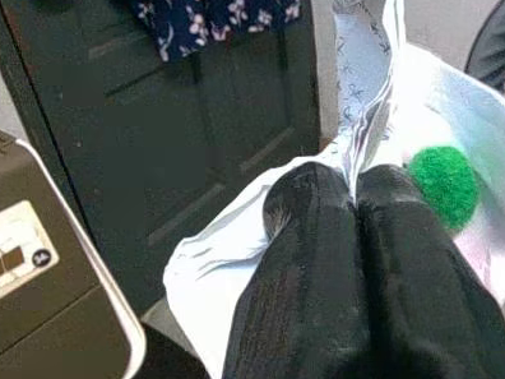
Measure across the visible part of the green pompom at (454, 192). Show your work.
Physical size ≈ 1.9 cm
Edges: (426, 148), (471, 218)
Apparent size = sqrt((471 - 426)^2 + (218 - 148)^2) = 83 px
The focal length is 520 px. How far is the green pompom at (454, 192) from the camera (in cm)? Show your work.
Depth = focal length * physical size / apparent size = 520 * 1.9 / 83 = 11.9 cm
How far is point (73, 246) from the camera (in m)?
0.376
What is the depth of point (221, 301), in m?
0.114
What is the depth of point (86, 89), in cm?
92.6
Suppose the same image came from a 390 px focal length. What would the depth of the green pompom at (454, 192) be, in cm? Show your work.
Depth = focal length * physical size / apparent size = 390 * 1.9 / 83 = 8.9 cm
